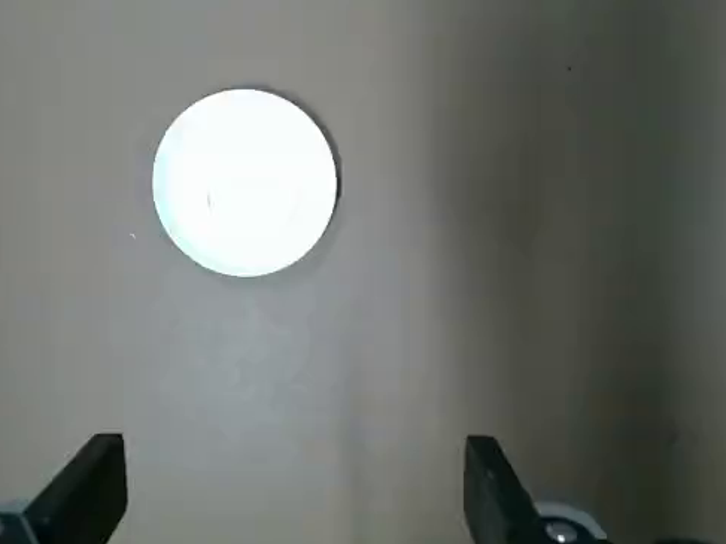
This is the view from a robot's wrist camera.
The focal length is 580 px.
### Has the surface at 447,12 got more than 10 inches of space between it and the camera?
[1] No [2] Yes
2

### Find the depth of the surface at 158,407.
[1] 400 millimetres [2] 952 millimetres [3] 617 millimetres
3

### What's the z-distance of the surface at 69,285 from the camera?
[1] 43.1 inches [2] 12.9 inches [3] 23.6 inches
3

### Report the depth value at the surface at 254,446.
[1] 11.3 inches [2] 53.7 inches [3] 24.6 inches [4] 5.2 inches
3

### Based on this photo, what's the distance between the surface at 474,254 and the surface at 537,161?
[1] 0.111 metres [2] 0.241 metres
1

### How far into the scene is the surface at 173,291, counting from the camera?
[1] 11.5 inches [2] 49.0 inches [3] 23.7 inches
3

